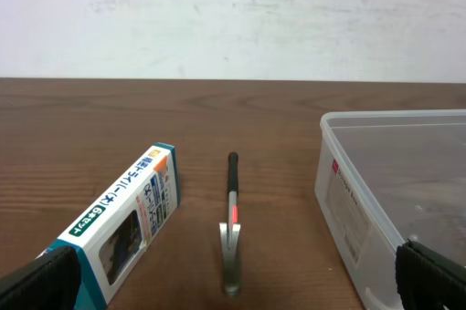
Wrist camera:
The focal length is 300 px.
The left/right gap between the gripper fingers and the box at pixel <113, 231> measures 9.9 centimeters to the left.
The box at pixel <113, 231> lies ahead of the gripper tips, along the gripper axis, by 10.0 centimeters.
